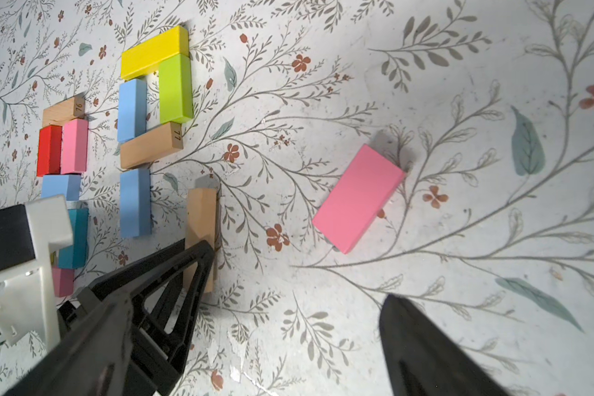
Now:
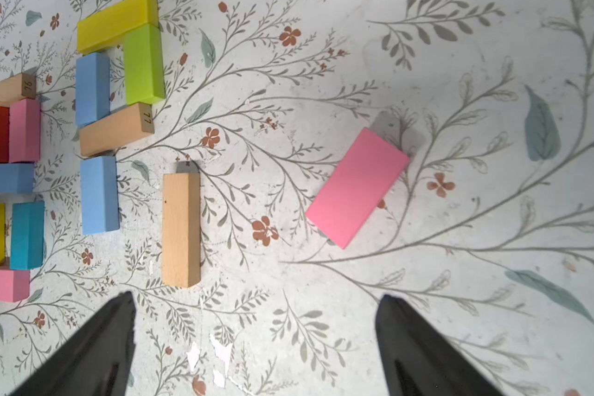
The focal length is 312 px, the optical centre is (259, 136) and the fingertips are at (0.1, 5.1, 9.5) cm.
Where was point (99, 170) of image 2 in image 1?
[136, 181]
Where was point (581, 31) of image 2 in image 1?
[562, 56]
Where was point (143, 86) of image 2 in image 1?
[175, 107]
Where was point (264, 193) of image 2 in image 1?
[277, 203]
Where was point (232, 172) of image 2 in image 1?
[249, 183]
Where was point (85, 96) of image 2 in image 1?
[125, 116]
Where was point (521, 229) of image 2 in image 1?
[510, 239]
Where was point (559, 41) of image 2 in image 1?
[542, 65]
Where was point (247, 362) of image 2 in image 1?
[260, 358]
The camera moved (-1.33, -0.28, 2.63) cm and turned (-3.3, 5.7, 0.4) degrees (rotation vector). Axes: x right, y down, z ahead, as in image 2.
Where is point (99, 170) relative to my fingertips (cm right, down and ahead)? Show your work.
Match in image 1: (136, 181)
Lens distortion: small
Without the rotation = (136, 181) rotated by (3.3, -5.7, -0.4) degrees = (100, 165)
Parallax in y = 165 - 170 = -5 px, too small to triangulate
Depth by eye: about 26.8 cm
Right of the camera: about -13.7 cm
Down from the camera: about 2.7 cm
From the fingertips = (right, down, depth) - fingertips = (-13.7, 2.7, 26.8) - (0.1, 5.1, 9.5) = (-13.8, -2.4, 17.3) cm
Between the fingers? no
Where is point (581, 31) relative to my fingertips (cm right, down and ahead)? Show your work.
Match in image 1: (562, 56)
Lens distortion: small
Without the rotation = (562, 56) rotated by (3.3, -5.7, -0.4) degrees = (510, 42)
Parallax in x = 510 - 581 = -71 px
Pixels from centre = 510 - 259 = 251 px
Depth = (focal length * move right - pixels from centre * move ahead) / parallax = (312 * (-1.33) - 251 * 2.63) / (-71) = (-414.96 - 660.13) / (-71) = -1075.09 / (-71) = 15.1 cm
Right of the camera: about 15.7 cm
Down from the camera: about -4.8 cm
From the fingertips = (right, down, depth) - fingertips = (15.7, -4.8, 15.1) - (0.1, 5.1, 9.5) = (15.6, -9.9, 5.6) cm
Between the fingers? no
